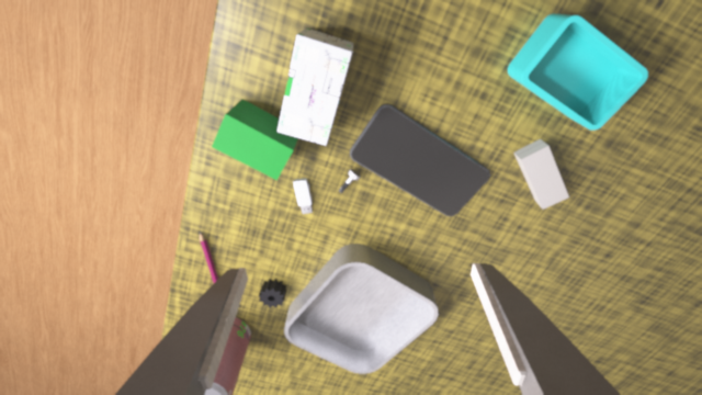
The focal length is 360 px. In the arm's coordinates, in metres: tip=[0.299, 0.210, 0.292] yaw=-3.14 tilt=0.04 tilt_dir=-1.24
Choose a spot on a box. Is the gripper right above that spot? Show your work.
Box: pixel (314, 86)
Spot straight below the gripper: (358, 69)
Error right in the image ≈ -0.038 m
Error up in the image ≈ -0.001 m
Image right, in the arm's axes = (cos(yaw), sin(yaw)) = (cos(-3.14), sin(-3.14)) = (-1.000, -0.002)
Image up, in the arm's axes = (-sin(yaw), cos(yaw)) = (0.002, -1.000)
Move = error right · image right + error up · image up = -0.038 · (-1.000, -0.002) + (-0.001) · (0.002, -1.000) = (0.038, 0.001) m
Goal = tip + move = (0.299, 0.210) + (0.038, 0.001) = (0.337, 0.211) m
Length of the move = √(0.038² + 0.001²) = 0.038 m
Lined up (within 0.02 m)? 0.038 ≥ 0.02, so no
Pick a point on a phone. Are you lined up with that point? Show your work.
Phone: pixel (418, 160)
Spot straight below the gripper: (358, 69)
Error right in the image ≈ 0.064 m
Error up in the image ≈ -0.095 m
Image right, in the arm's axes = (cos(yaw), sin(yaw)) = (cos(-3.14), sin(-3.14)) = (-1.000, -0.002)
Image up, in the arm's axes = (-sin(yaw), cos(yaw)) = (0.002, -1.000)
Move = error right · image right + error up · image up = 0.064 · (-1.000, -0.002) + (-0.095) · (0.002, -1.000) = (-0.064, 0.095) m
Goal = tip + move = (0.299, 0.210) + (-0.064, 0.095) = (0.235, 0.305) m
Length of the move = √((-0.064)² + 0.095²) = 0.115 m
Lined up (within 0.02 m)? 0.115 ≥ 0.02, so no
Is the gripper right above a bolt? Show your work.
Bolt: pixel (350, 179)
Spot straight below the gripper: (358, 69)
Error right in the image ≈ -0.011 m
Error up in the image ≈ -0.116 m
Image right, in the arm's axes = (cos(yaw), sin(yaw)) = (cos(-3.14), sin(-3.14)) = (-1.000, -0.002)
Image up, in the arm's axes = (-sin(yaw), cos(yaw)) = (0.002, -1.000)
Move = error right · image right + error up · image up = -0.011 · (-1.000, -0.002) + (-0.116) · (0.002, -1.000) = (0.011, 0.116) m
Goal = tip + move = (0.299, 0.210) + (0.011, 0.116) = (0.310, 0.326) m
Length of the move = √(0.011² + 0.116²) = 0.117 m
Lined up (within 0.02 m)? 0.117 ≥ 0.02, so no
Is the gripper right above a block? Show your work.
Block: pixel (255, 139)
Spot straight below the gripper: (358, 69)
Error right in the image ≈ -0.098 m
Error up in the image ≈ -0.050 m
Image right, in the arm's axes = (cos(yaw), sin(yaw)) = (cos(-3.14), sin(-3.14)) = (-1.000, -0.002)
Image up, in the arm's axes = (-sin(yaw), cos(yaw)) = (0.002, -1.000)
Move = error right · image right + error up · image up = -0.098 · (-1.000, -0.002) + (-0.050) · (0.002, -1.000) = (0.098, 0.050) m
Goal = tip + move = (0.299, 0.210) + (0.098, 0.050) = (0.397, 0.260) m
Length of the move = √(0.098² + 0.050²) = 0.110 m
Lined up (within 0.02 m)? 0.110 ≥ 0.02, so no
